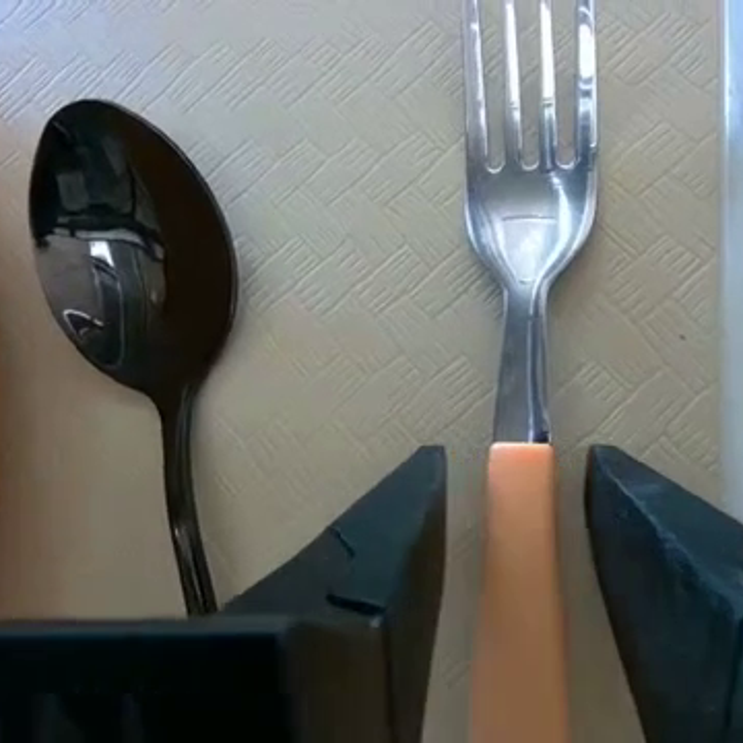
For a straight-on approach to the fork, shift the end effector 0.0 inches to the left and 1.6 inches up.
Counting only the direction the gripper points, the spoon is ahead of the jaw tips by 0.9 inches.
For the TCP to aim directly at the spoon, the required in-plane correction is 2.8 inches to the left and 1.4 inches up.
The gripper's remaining advance to be level with the fork is 1.1 inches.
